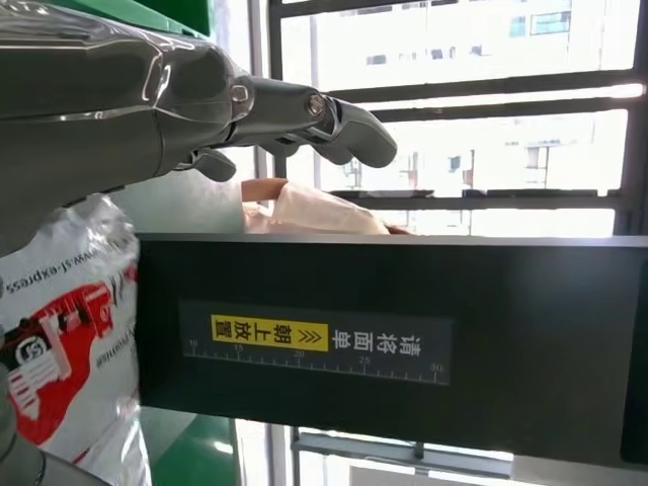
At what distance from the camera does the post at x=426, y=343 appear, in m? 0.289
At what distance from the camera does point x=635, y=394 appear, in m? 0.264
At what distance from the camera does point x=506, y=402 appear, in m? 0.283
